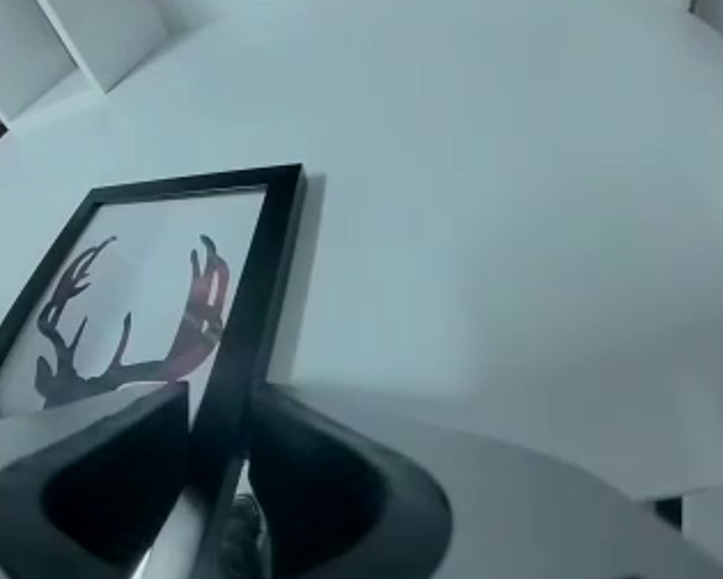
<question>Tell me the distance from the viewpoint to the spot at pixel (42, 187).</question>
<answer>22.6 centimetres</answer>
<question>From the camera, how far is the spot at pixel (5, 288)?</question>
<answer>16.2 centimetres</answer>
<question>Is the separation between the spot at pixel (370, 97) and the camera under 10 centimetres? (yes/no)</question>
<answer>no</answer>
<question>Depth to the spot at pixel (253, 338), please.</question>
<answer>12.3 centimetres</answer>
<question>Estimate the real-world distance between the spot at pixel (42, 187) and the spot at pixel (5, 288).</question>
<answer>13.2 centimetres</answer>
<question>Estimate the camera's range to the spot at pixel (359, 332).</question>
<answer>13.9 centimetres</answer>
